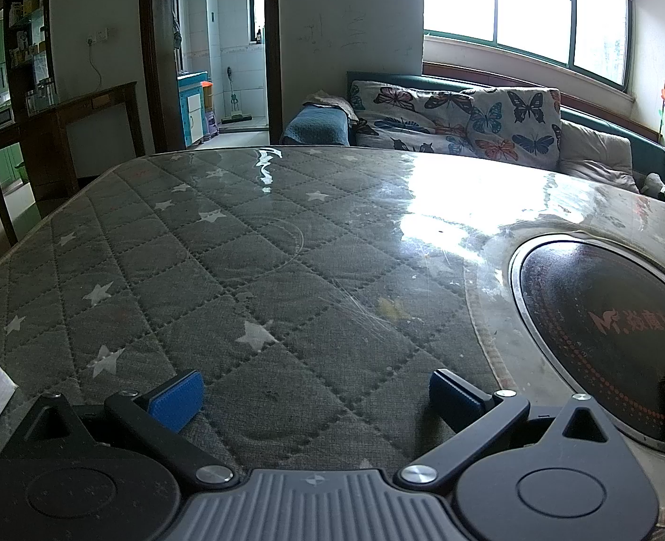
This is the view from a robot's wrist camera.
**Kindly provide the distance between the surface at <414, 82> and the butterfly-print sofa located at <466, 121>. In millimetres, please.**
Approximately 334 mm

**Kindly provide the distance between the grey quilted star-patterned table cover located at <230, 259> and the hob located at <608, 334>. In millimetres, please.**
Approximately 274 mm

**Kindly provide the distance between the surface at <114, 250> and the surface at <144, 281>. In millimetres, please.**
Approximately 63 mm

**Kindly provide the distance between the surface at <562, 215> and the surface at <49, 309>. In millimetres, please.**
Approximately 488 mm

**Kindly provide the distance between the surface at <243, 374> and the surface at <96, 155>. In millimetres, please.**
Approximately 2612 mm

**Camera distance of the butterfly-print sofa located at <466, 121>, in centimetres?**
Approximately 153.3 cm

